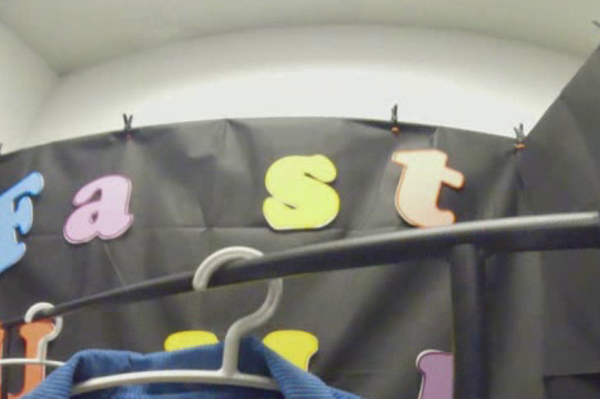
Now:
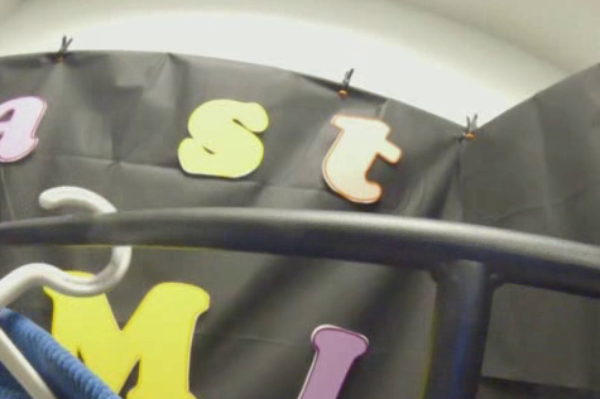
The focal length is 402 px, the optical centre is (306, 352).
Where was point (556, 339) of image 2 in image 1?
out of view
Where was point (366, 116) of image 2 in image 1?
[422, 148]
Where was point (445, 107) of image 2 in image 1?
[491, 124]
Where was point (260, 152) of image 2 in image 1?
[336, 199]
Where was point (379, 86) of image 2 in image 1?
[425, 116]
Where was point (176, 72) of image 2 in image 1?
[239, 136]
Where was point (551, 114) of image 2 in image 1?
[579, 108]
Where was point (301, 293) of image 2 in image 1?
[399, 325]
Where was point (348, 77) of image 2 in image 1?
[394, 113]
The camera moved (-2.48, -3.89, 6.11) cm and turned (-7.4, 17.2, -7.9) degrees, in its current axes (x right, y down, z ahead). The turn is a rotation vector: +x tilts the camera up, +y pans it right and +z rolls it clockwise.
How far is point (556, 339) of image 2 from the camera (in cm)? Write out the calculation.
Match in image 1: out of view, so can't triangulate
Depth ≈ 61.8 cm
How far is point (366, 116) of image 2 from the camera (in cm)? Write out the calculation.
Match in image 1: (422, 148)
Lens distortion: too large to triangulate
Depth ≈ 90.5 cm
